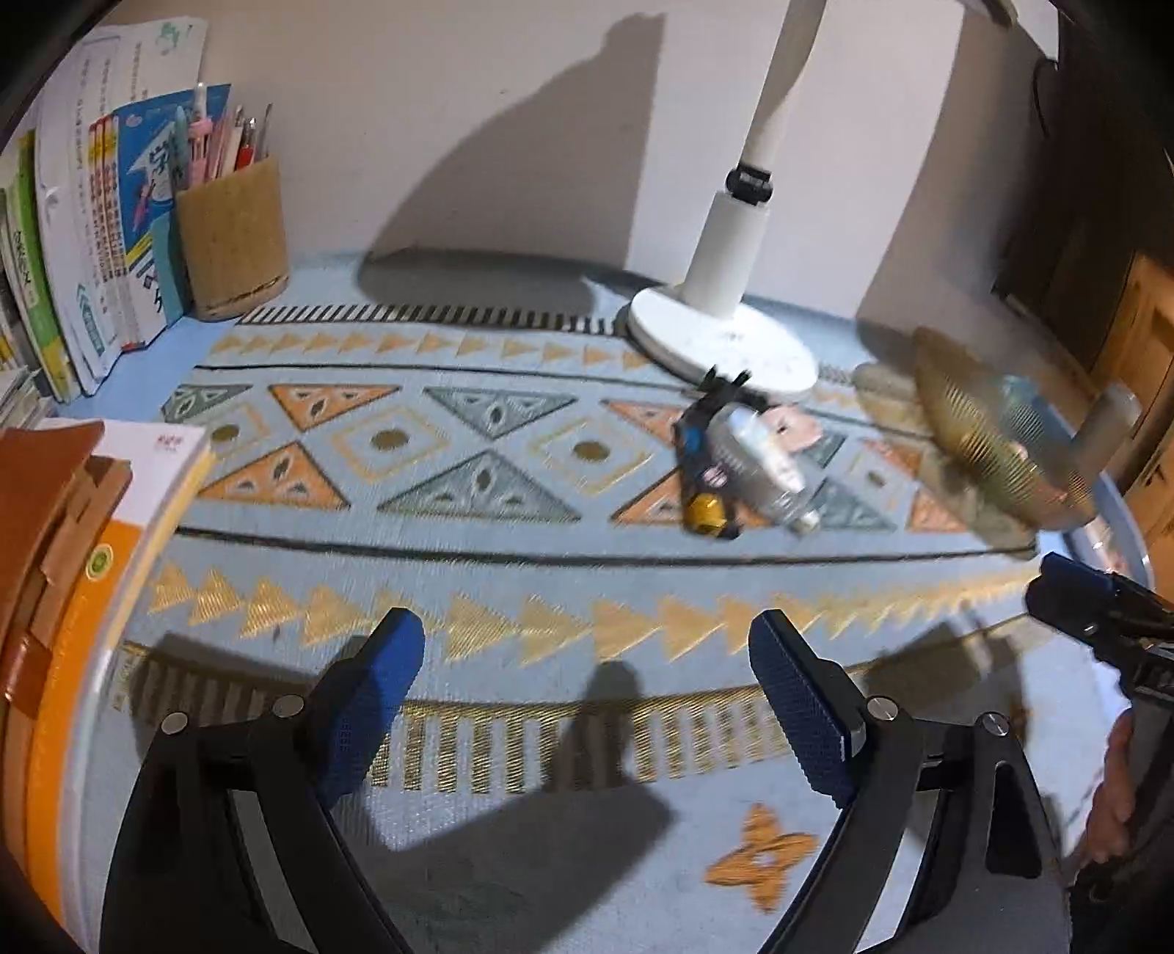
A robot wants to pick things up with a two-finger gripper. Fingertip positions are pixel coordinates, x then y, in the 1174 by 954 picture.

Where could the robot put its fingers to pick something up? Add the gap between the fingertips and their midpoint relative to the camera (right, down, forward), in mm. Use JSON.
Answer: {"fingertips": [[674, 461], [809, 493]], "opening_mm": 80, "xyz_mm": [84, -6, 222]}

